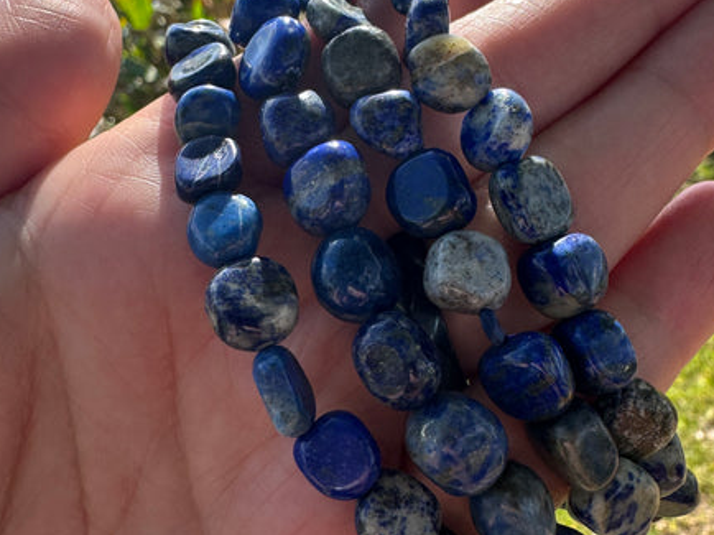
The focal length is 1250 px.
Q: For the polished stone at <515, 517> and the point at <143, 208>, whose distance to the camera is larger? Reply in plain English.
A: Probably the point at <143, 208>.
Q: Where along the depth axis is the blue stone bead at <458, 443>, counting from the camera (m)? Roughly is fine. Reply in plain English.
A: I'd estimate 0.15 meters.
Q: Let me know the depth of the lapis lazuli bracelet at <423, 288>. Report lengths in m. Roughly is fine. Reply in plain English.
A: That's 0.16 meters.
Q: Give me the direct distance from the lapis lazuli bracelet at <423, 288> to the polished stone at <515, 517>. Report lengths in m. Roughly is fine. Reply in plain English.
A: Estimated: 0.03 meters.
